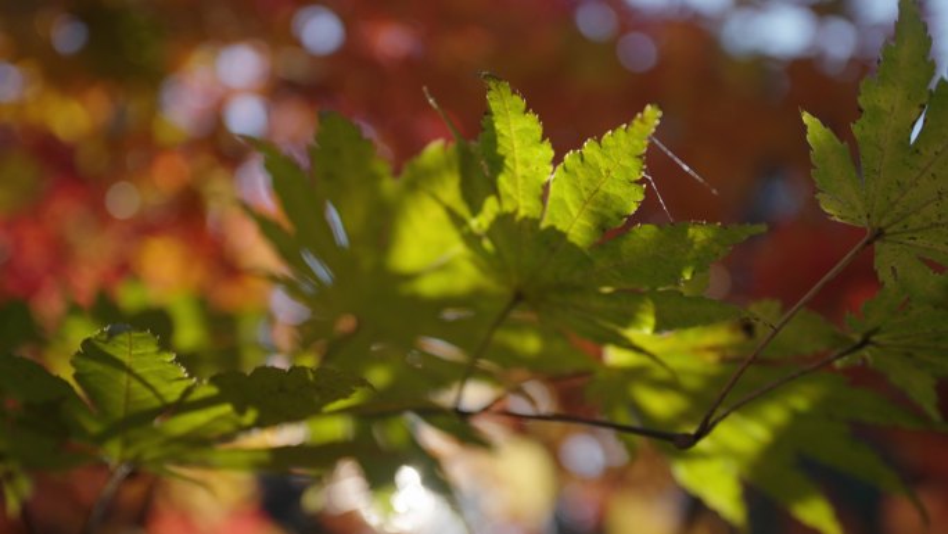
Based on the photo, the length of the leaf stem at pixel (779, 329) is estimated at 4.2 cm.
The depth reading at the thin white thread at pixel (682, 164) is 21.5 cm.
